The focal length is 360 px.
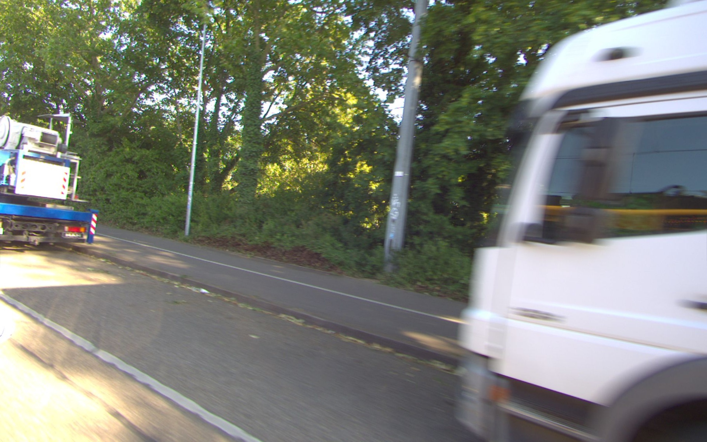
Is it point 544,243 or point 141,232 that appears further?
point 141,232

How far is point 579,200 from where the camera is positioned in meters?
1.98

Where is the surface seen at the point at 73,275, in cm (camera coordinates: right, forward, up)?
(-538, 693, -81)

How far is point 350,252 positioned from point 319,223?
5.91ft

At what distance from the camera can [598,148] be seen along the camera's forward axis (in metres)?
1.92

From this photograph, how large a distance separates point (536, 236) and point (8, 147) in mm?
11806

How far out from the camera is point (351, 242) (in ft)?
37.3

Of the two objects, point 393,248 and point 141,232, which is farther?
point 141,232

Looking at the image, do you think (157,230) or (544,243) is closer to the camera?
(544,243)

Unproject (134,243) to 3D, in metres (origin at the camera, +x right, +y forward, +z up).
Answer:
(-7.07, 11.62, -0.39)

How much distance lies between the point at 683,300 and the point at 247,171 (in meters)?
12.4

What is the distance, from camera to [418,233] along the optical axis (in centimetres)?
1175

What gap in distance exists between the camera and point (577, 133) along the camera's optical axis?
7.07ft

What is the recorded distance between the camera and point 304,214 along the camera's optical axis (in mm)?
12548

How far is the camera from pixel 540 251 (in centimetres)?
215

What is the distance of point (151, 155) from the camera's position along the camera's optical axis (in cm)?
1851

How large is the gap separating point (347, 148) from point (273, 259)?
496cm

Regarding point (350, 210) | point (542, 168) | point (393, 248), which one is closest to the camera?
point (542, 168)

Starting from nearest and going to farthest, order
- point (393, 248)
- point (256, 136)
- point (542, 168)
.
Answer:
point (542, 168)
point (393, 248)
point (256, 136)

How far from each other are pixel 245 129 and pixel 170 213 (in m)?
4.89

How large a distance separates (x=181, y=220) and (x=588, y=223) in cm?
1489

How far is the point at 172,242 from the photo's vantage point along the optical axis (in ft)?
42.8

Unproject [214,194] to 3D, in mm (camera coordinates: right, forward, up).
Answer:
(-6800, 17525, 1686)
